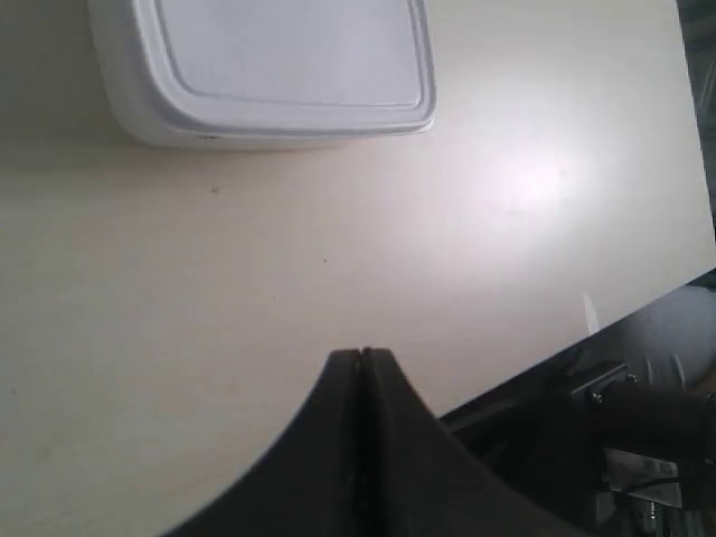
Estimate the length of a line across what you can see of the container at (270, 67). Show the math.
Real size ≈ 18.8 cm
Edges: (103, 74), (432, 74)
Size in the image = 432 - 103 = 329 px
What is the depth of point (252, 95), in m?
0.258
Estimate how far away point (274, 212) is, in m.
0.334
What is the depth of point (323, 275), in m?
0.353
